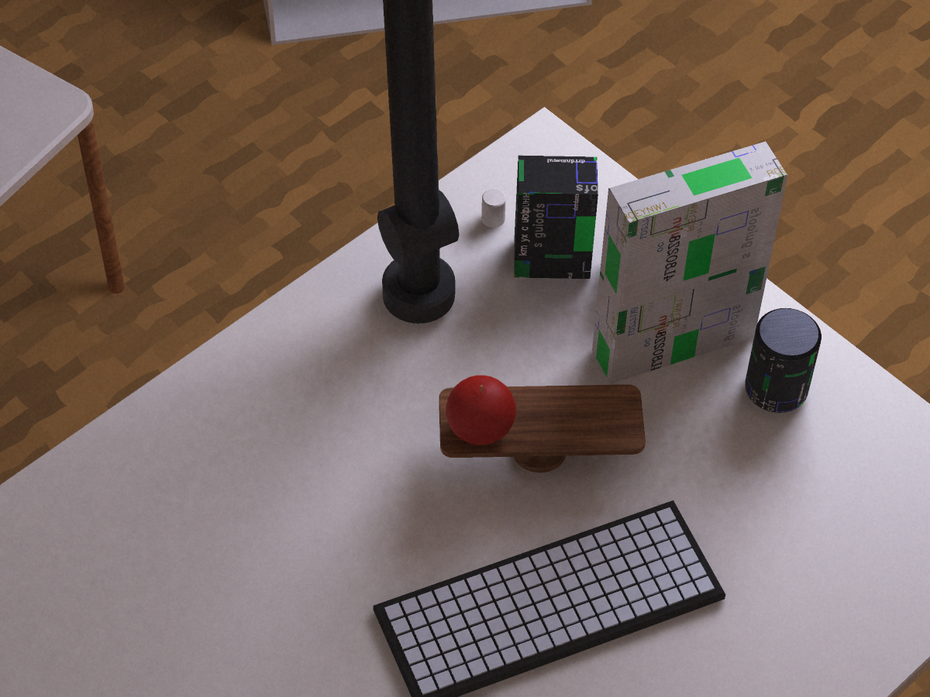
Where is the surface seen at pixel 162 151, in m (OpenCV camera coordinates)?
(-0.555, -0.361, 3.812)

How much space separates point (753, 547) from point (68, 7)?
7.315 feet

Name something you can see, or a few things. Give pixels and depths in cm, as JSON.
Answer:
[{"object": "cylinder", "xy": [493, 207], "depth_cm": 253.6}, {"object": "box", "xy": [686, 260], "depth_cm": 228.9}]

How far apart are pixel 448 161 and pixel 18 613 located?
68.81 inches

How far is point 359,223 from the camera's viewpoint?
3715 millimetres

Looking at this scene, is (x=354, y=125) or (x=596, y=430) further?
(x=354, y=125)

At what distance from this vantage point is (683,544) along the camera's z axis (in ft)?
7.476

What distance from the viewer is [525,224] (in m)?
2.441

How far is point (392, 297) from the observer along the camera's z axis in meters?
2.459

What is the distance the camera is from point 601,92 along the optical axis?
12.838 feet

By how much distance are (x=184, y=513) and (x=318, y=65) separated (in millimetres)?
1784

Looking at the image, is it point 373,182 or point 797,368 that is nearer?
point 797,368

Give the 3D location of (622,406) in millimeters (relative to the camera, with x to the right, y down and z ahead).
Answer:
(177, 65, 2332)

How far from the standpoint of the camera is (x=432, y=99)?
7.294 feet

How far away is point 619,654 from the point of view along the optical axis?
2.216 m

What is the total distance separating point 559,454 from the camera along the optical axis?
7.536 feet

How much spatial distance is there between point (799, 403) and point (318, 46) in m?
1.826

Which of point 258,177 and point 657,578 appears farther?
point 258,177
